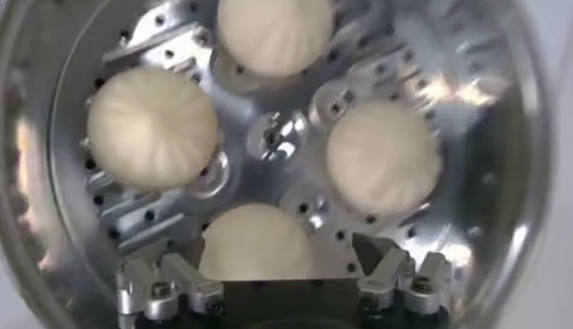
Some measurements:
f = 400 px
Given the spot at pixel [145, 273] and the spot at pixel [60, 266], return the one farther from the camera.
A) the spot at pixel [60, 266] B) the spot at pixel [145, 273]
A
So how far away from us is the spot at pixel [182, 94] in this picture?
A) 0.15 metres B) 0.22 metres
B
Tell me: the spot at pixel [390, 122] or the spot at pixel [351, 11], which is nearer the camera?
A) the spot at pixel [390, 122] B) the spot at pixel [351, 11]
A
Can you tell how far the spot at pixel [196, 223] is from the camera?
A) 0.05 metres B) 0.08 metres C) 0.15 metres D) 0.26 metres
D
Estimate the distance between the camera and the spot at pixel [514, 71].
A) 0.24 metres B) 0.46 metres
A
